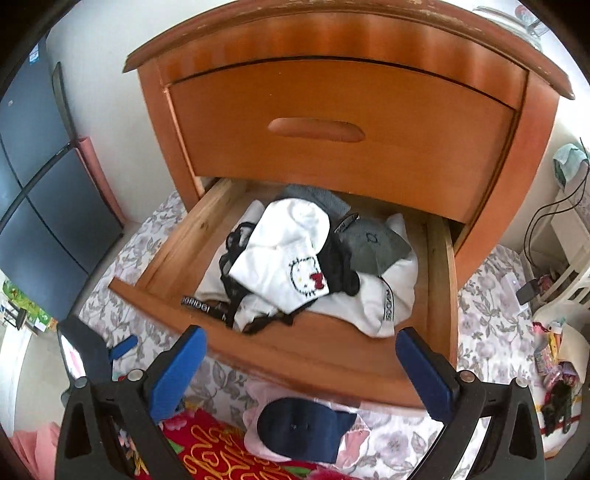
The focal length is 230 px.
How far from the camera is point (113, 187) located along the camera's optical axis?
1.16 meters

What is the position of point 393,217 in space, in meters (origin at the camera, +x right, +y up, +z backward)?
(0.148, 0.067, -0.328)

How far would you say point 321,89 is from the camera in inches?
6.54

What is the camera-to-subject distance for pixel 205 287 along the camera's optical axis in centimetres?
28.1

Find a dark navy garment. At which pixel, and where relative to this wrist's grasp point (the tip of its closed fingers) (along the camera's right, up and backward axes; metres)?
(302, 428), offset (0.004, -0.178, -0.101)

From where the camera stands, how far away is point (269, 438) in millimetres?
221

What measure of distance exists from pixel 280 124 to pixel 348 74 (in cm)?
9.2

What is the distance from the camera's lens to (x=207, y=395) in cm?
35.6

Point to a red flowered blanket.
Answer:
[221,454]

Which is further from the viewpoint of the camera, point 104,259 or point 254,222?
point 104,259

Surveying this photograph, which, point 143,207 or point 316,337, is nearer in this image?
point 316,337

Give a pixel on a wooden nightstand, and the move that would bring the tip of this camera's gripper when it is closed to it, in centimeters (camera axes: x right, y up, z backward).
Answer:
(347, 96), offset (4.3, 18.6, -3.5)

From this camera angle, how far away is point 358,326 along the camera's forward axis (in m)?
0.25

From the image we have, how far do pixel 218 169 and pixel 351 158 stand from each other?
0.18 m

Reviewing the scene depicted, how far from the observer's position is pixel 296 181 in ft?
0.87

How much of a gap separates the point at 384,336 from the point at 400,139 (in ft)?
0.68

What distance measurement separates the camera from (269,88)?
0.18 meters

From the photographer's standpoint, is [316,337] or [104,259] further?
[104,259]

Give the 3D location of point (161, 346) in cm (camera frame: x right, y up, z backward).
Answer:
(-31.1, -19.5, -41.8)

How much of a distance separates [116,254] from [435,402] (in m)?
1.79
